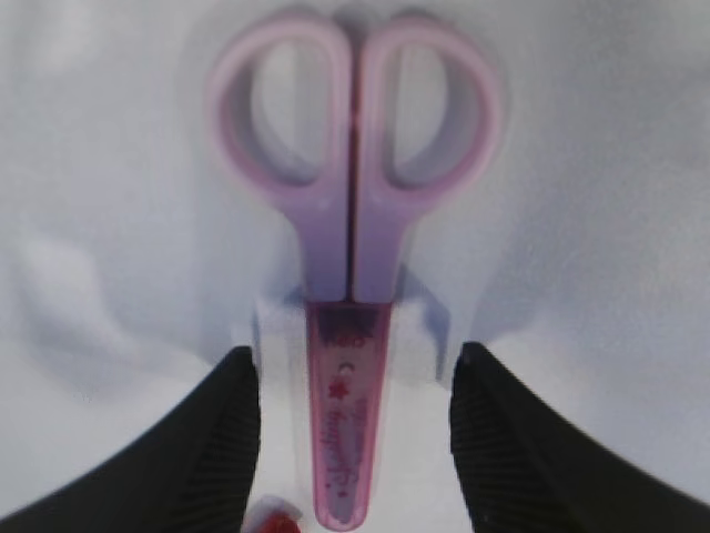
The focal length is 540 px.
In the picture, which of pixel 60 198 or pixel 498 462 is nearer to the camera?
pixel 498 462

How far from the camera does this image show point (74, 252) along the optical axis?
11.4 cm

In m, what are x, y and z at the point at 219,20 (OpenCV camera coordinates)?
(-0.024, -0.039, 0.096)

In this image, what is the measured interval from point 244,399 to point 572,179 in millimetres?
77

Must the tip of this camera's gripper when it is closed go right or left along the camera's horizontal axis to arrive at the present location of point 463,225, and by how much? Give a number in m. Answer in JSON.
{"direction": "right", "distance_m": 0.023}

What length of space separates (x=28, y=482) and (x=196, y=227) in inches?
3.49

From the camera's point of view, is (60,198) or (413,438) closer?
(60,198)

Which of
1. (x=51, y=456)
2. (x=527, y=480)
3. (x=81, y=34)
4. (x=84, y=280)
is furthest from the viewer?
(x=51, y=456)

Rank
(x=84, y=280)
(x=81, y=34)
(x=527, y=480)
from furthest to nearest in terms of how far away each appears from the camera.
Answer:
(x=84, y=280) > (x=81, y=34) > (x=527, y=480)

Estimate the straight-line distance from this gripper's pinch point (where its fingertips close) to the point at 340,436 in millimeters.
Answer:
21

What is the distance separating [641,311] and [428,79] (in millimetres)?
71

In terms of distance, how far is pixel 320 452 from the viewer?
13.1 cm

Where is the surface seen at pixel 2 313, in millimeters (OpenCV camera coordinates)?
(-78, 15, 121)

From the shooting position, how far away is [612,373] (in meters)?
0.13

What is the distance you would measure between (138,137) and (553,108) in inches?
3.11

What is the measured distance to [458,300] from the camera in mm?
120

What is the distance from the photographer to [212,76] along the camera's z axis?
9.9 cm

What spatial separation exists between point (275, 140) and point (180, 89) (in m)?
0.02

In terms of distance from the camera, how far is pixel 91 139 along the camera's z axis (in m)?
0.10

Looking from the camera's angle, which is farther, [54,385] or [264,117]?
[54,385]

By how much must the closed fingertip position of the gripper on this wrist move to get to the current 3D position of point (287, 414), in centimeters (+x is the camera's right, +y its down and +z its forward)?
(-1.6, 1.6, 1.2)

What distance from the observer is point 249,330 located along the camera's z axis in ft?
0.40

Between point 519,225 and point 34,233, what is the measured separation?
100mm

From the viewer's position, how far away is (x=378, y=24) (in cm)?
9.6

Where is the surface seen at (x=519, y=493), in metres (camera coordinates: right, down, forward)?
(0.023, 0.035, 0.078)

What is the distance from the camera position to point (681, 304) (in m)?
0.12

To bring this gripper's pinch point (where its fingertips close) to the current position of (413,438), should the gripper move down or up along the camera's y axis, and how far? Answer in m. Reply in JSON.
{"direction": "down", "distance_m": 0.023}
